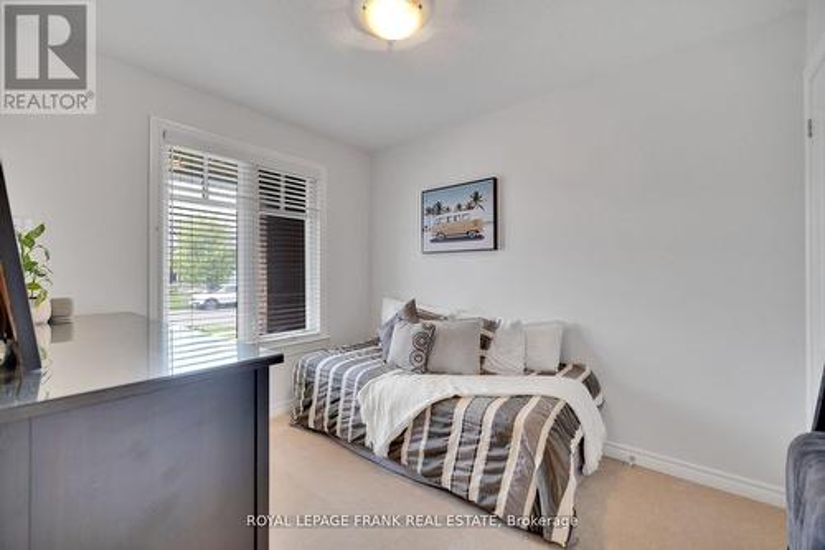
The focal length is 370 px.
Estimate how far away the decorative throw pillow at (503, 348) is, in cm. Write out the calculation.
Edges: (505, 322), (505, 375)
Real span ≈ 35.3 cm
Apparent span = 375 - 322 = 53 px
Depth = focal length × real span / apparent span = 370 × 35.3 / 53 = 246.4 cm
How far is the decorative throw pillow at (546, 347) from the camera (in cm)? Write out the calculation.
Edges: (544, 321), (544, 373)
Real span ≈ 34.1 cm
Apparent span = 373 - 321 = 52 px
Depth = focal length × real span / apparent span = 370 × 34.1 / 52 = 242.6 cm
